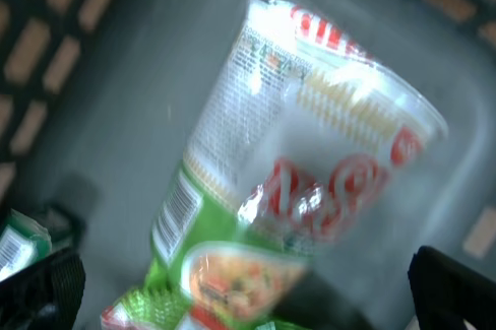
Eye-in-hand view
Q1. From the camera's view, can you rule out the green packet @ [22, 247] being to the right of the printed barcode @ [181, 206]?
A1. yes

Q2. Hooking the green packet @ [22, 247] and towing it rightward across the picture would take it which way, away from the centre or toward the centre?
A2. toward the centre

